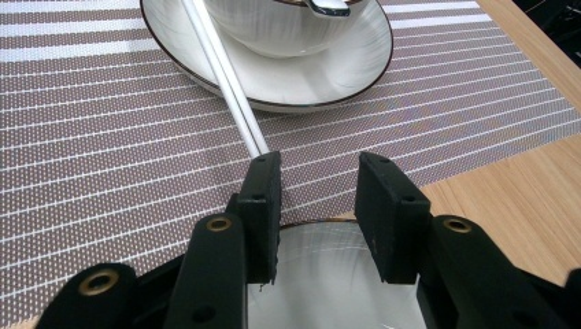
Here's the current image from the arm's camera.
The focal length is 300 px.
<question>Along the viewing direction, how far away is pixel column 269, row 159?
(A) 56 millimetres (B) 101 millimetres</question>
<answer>B</answer>
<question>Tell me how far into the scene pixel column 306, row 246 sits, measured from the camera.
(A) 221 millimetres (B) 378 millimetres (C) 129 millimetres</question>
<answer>C</answer>
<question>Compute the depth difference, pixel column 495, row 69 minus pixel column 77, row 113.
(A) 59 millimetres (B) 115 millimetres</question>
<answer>B</answer>
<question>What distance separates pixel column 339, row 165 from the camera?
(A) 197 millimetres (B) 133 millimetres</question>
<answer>A</answer>
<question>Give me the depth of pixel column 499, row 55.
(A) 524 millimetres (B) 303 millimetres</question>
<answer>B</answer>
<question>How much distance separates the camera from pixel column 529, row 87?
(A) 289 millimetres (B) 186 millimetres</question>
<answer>A</answer>
